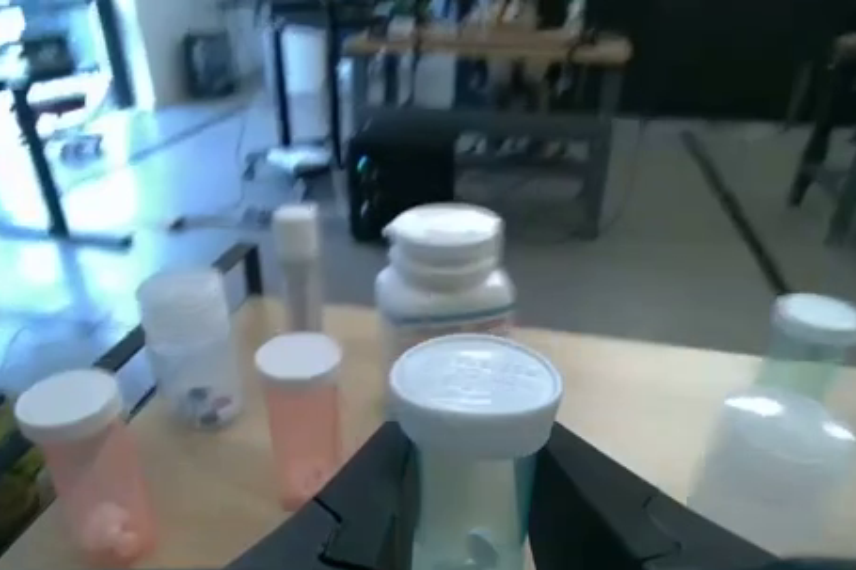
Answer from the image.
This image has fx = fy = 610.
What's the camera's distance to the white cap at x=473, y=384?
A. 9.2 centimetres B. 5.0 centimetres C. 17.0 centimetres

A

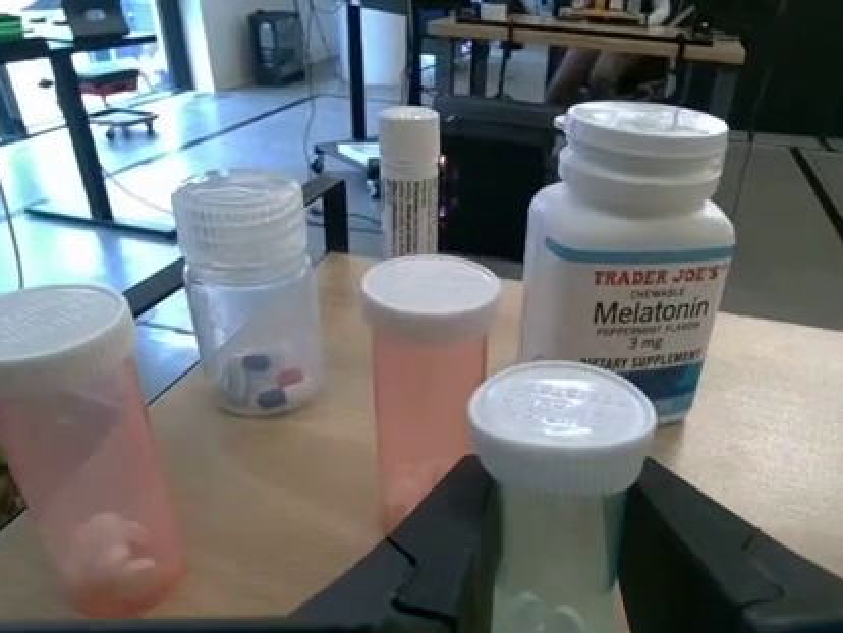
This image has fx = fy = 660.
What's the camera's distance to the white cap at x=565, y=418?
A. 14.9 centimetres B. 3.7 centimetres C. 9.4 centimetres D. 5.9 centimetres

C

